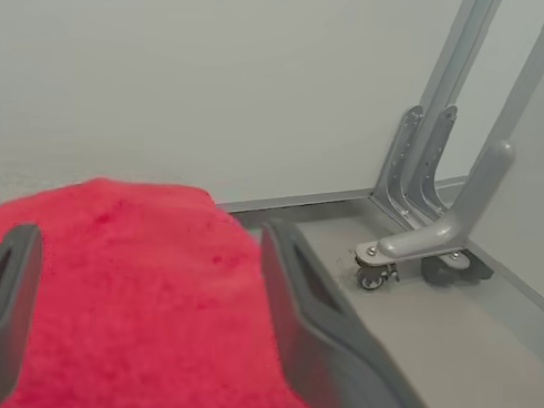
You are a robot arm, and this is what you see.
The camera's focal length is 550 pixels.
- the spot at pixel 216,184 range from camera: 838 millimetres.
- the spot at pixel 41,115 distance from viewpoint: 632 millimetres.
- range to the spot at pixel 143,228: 187 millimetres.
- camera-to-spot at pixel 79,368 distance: 137 millimetres.
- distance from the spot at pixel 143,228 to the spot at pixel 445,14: 809 millimetres.
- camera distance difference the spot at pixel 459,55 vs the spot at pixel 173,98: 207 millimetres.
